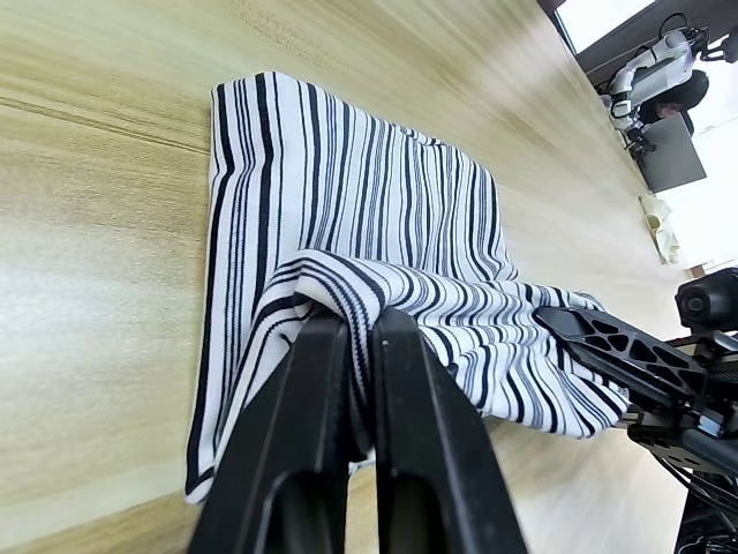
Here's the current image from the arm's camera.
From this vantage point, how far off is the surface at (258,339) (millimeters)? Measured from the camera, the surface at (258,339) is 113 millimeters away.
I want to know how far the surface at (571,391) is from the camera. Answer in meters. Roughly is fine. The surface at (571,391) has a depth from the camera of 0.18 meters.
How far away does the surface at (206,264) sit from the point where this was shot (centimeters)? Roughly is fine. The depth of the surface at (206,264) is 13 centimeters.
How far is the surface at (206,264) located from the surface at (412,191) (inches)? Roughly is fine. The 3D distance between the surface at (206,264) and the surface at (412,191) comes to 5 inches.
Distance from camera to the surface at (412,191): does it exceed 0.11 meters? yes
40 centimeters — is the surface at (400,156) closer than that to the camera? yes
